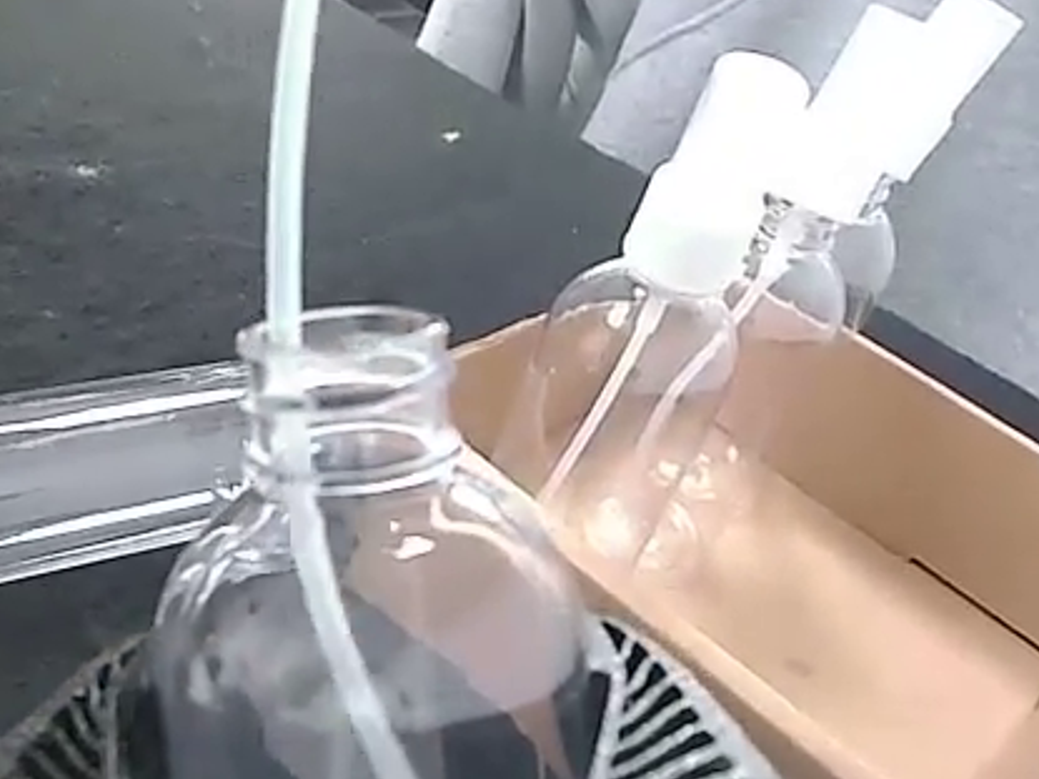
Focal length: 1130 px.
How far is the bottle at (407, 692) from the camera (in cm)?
11.7
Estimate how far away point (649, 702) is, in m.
0.116
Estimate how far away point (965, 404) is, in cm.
30.1
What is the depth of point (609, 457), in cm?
26.2
